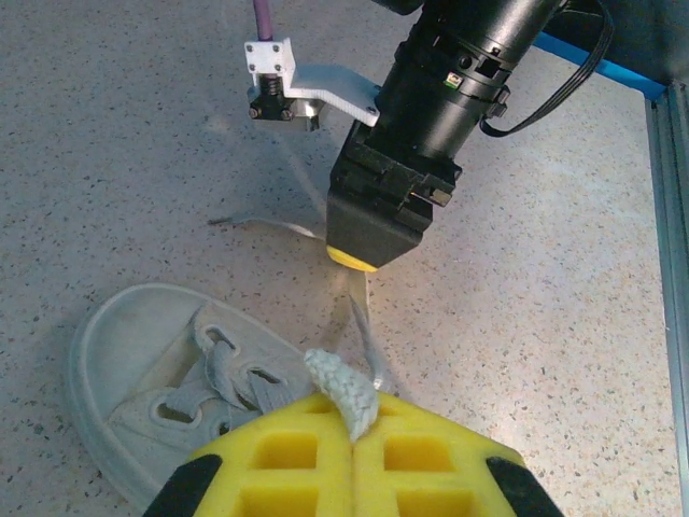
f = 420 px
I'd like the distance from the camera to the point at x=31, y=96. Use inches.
13.0 inches
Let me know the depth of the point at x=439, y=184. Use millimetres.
218 millimetres
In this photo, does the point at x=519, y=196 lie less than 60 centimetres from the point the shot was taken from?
yes
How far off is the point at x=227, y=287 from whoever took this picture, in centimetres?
27.4 centimetres
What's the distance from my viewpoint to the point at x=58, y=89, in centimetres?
34.0 centimetres
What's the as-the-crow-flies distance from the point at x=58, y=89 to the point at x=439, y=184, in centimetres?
32.5 centimetres
